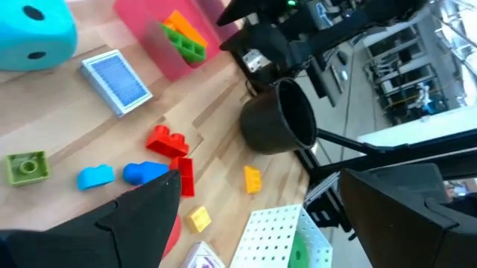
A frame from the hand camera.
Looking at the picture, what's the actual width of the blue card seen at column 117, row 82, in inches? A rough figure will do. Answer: That'd be about 4 in.
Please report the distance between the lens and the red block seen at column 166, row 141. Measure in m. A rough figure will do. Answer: Its depth is about 0.38 m.
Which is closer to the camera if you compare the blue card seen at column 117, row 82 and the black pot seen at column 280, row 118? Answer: the blue card
